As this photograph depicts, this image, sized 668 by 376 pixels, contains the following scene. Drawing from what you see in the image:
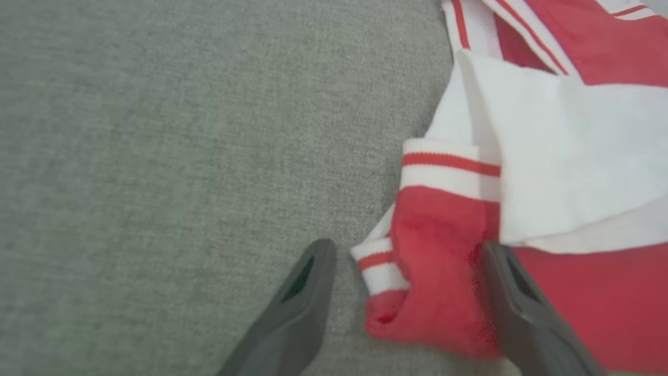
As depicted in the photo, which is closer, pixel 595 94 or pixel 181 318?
pixel 181 318

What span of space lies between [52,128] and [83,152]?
11 mm

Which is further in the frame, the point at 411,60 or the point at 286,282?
the point at 411,60

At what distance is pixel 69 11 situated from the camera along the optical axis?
0.137m

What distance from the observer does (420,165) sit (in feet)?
0.360

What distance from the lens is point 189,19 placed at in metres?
0.144

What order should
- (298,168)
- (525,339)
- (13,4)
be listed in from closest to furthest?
(525,339), (298,168), (13,4)

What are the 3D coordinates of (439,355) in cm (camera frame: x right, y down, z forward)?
(2.7, 4.3, 8.9)

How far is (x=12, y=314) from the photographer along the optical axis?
0.270 ft

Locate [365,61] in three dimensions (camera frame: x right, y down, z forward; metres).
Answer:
(0.012, -0.047, 0.148)

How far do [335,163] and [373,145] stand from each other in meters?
0.016

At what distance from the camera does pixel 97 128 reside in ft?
0.364

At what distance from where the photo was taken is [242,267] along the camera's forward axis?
0.309 feet

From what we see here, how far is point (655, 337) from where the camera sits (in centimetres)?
9.2

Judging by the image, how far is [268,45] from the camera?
14.4cm

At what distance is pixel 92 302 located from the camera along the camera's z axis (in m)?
0.085

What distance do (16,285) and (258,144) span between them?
0.211 feet

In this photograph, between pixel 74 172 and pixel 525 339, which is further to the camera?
pixel 74 172

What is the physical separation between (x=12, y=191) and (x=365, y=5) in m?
0.142

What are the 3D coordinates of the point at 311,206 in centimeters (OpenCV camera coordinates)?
(-0.6, 0.5, 10.7)

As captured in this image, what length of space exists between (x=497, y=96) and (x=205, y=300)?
106 millimetres

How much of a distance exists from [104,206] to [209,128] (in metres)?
0.034

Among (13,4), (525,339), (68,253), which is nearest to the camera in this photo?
(525,339)
